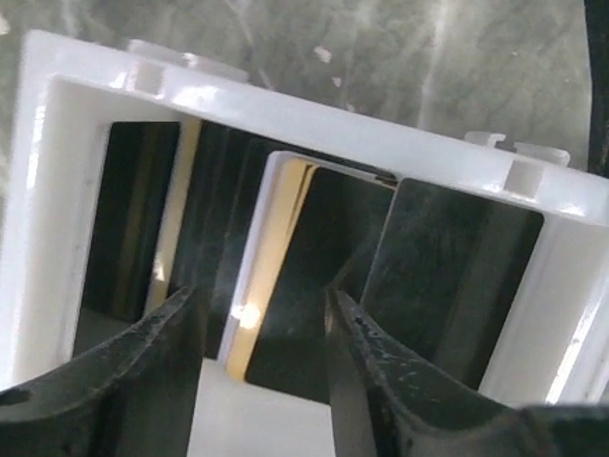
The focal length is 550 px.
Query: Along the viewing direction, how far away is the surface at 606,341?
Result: 142 mm
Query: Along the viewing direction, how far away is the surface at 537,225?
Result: 173 mm
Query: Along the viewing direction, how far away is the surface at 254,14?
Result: 200 mm
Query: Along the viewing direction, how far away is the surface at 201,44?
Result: 205 mm
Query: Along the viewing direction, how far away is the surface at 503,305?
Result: 185 mm
